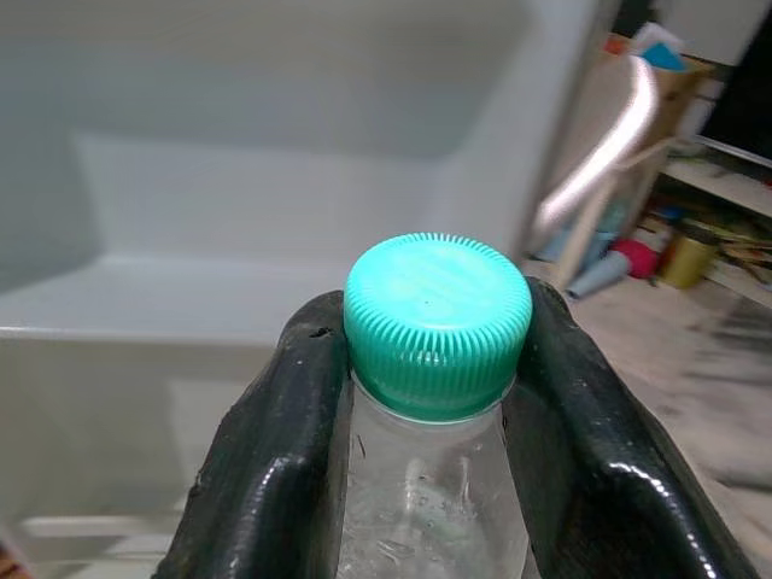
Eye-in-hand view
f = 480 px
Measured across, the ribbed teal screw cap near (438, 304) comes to 3 centimetres.
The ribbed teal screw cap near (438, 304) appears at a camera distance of 8 centimetres.
